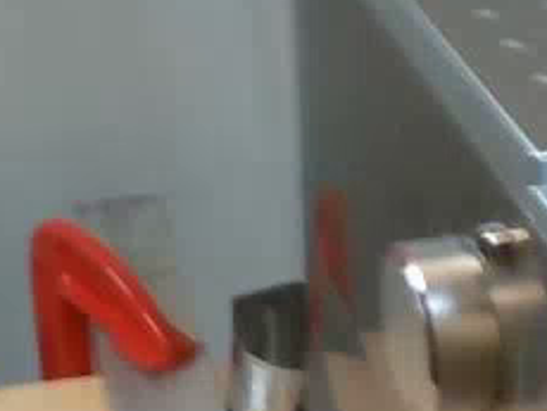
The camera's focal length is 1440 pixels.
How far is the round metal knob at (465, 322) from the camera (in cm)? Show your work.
True size ≈ 3.5 cm
Edges: (458, 236), (472, 409)
Size in pixels = √((472 − 458)² + (409 − 236)²) = 174 px
Depth = focal length × true size / size in pixels = 1440 × 3.5 / 174 = 29.0 cm
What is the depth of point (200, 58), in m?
0.867
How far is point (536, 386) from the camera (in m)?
0.266
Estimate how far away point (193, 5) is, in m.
0.852
